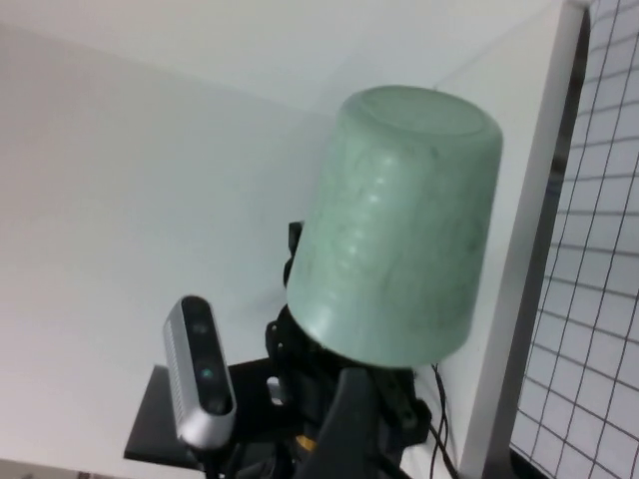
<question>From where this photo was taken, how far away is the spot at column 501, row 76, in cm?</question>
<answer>Roughly 89.6cm.</answer>
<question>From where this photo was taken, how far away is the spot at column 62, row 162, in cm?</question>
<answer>Roughly 133.0cm.</answer>
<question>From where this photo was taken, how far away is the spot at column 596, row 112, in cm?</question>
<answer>Roughly 64.0cm.</answer>
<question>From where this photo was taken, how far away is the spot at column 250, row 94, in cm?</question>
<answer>Roughly 142.4cm.</answer>
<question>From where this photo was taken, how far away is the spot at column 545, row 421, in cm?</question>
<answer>Roughly 62.6cm.</answer>
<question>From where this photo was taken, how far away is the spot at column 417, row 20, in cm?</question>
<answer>Roughly 98.4cm.</answer>
